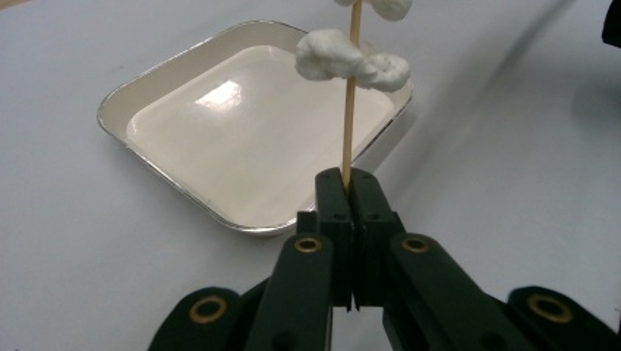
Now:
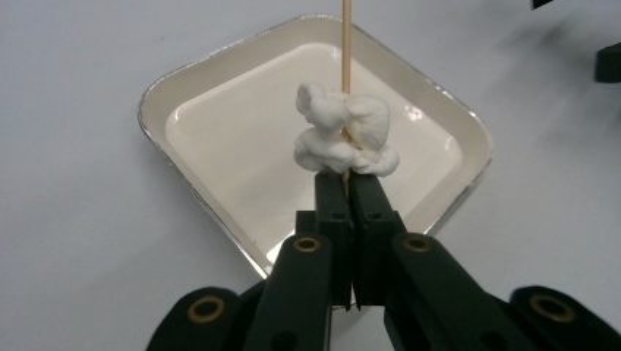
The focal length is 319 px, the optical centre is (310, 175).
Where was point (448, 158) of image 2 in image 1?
[382, 109]
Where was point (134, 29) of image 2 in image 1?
[96, 66]
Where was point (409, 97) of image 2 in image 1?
hidden
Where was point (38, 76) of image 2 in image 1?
[15, 113]
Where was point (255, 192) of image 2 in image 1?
[209, 164]
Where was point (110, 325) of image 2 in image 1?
[87, 286]
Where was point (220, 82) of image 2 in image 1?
[172, 89]
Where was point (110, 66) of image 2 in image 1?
[77, 95]
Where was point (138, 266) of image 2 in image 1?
[109, 238]
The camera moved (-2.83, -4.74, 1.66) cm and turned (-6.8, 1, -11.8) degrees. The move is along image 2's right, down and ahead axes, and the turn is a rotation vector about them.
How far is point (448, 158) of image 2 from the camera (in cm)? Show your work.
Match in image 1: (382, 109)
Lens distortion: small
Without the rotation = (382, 109) rotated by (6.8, -1, 11.8) degrees = (394, 85)
Parallax in y = 85 - 158 = -73 px
Pixels from centre = 85 - 175 = -90 px
Depth = (focal length * move down - pixels from centre * move ahead) / parallax = (319 * (-4.74) - (-90) * 1.66) / (-73) = (-1512.06 - (-149.4)) / (-73) = -1362.66 / (-73) = 18.7 cm
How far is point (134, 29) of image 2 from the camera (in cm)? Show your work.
Match in image 1: (96, 66)
Lens distortion: small
Without the rotation = (96, 66) rotated by (6.8, -1, 11.8) degrees = (108, -26)
Parallax in y = -26 - 29 = -55 px
Pixels from centre = -26 - 175 = -201 px
Depth = (focal length * move down - pixels from centre * move ahead) / parallax = (319 * (-4.74) - (-201) * 1.66) / (-55) = (-1512.06 - (-333.66)) / (-55) = -1178.4 / (-55) = 21.4 cm
